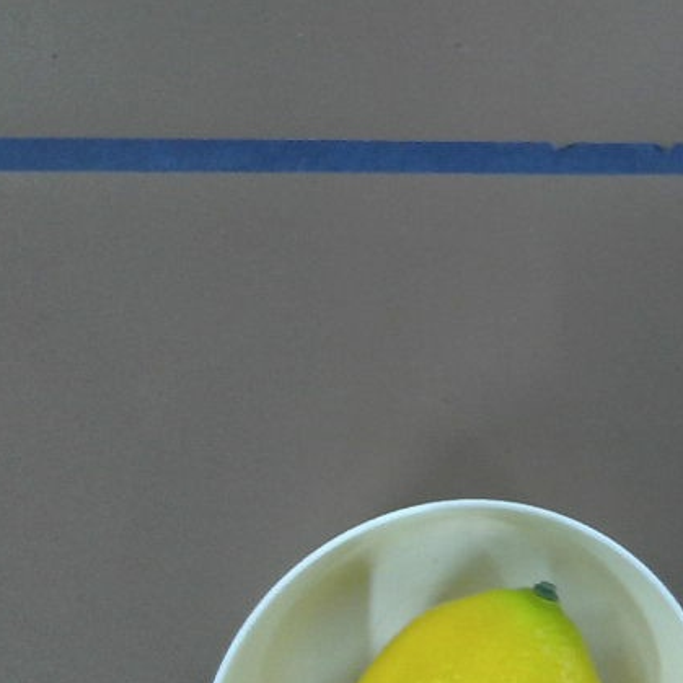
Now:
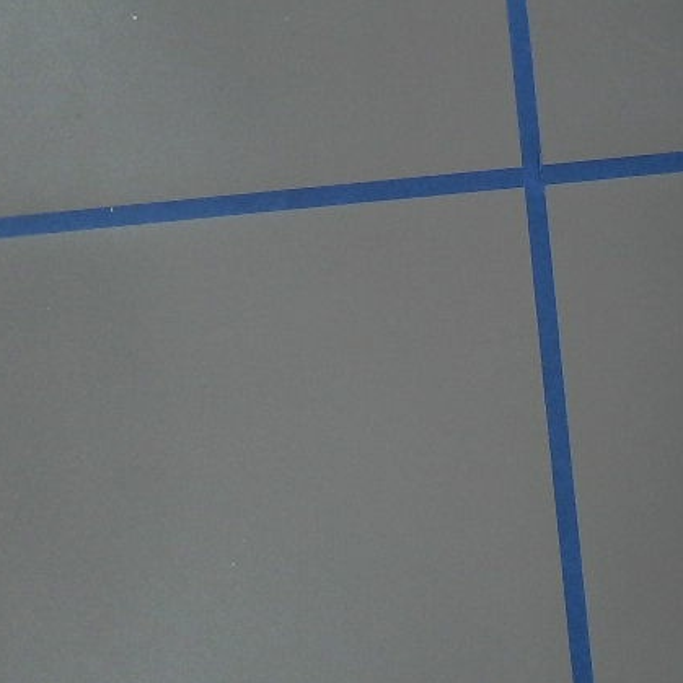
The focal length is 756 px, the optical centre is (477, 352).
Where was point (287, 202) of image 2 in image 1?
out of view
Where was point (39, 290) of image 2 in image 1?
out of view
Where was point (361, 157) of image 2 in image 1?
out of view
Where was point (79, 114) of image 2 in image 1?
out of view
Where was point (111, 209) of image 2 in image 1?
out of view
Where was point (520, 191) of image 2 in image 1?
out of view
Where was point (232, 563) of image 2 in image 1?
out of view
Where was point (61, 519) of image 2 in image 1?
out of view
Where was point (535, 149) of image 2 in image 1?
out of view
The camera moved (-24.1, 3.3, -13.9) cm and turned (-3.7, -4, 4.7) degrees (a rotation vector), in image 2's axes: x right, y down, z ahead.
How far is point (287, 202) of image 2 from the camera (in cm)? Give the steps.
Same point in image 1: out of view, so can't triangulate
Estimated depth ≈ 37.2 cm
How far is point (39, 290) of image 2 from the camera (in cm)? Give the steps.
Same point in image 1: out of view, so can't triangulate
Estimated depth ≈ 37.3 cm
